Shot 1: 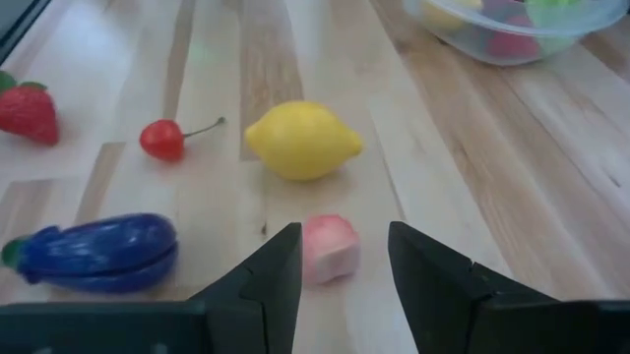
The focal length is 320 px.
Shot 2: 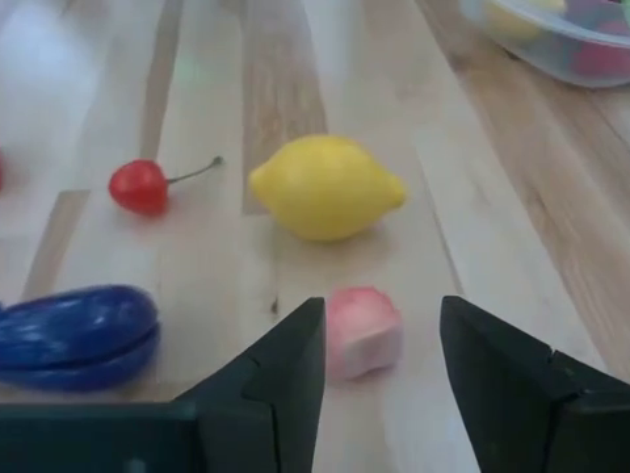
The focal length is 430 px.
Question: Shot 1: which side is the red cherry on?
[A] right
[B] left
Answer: B

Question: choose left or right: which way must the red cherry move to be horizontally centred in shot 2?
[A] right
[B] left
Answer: A

